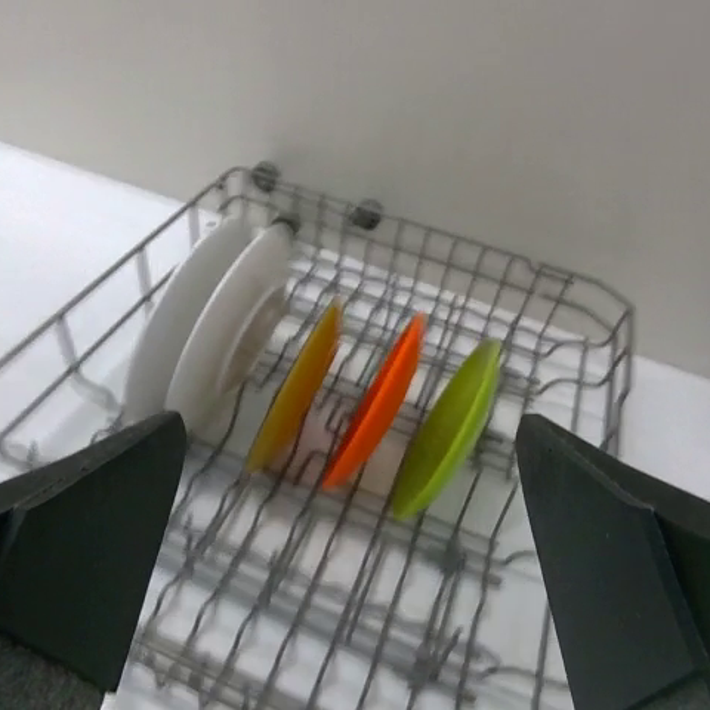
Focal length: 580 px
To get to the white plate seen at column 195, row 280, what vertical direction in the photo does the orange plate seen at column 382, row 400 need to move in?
Up.
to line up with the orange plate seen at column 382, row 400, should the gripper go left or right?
Right.
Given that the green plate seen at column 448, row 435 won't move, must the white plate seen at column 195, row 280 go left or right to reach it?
Right.
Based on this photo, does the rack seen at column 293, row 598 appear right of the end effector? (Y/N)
N.
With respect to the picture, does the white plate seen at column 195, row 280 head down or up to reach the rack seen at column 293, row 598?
Down.
